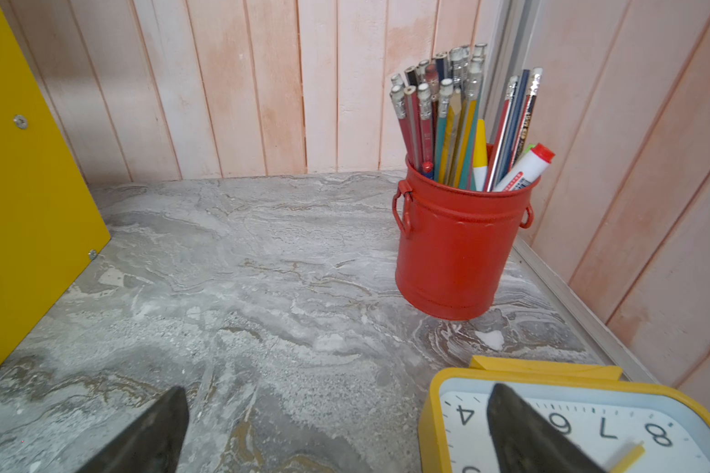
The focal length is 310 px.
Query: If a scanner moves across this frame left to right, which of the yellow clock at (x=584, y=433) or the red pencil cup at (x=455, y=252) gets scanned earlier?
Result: The red pencil cup
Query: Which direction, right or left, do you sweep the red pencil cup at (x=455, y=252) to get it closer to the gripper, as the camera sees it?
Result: Left
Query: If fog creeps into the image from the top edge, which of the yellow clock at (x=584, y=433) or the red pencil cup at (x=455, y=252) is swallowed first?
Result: The red pencil cup
